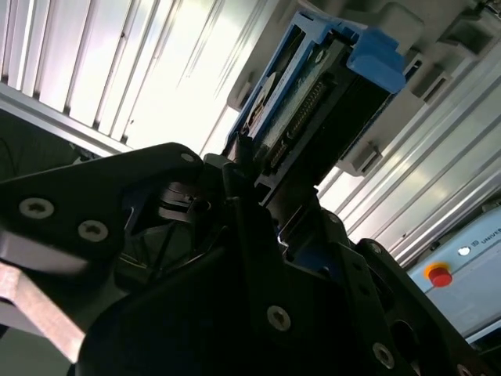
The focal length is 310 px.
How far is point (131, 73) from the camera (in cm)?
37.8
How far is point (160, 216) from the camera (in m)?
0.104
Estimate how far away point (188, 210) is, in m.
0.108
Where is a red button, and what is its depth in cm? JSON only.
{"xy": [441, 278], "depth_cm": 44.8}
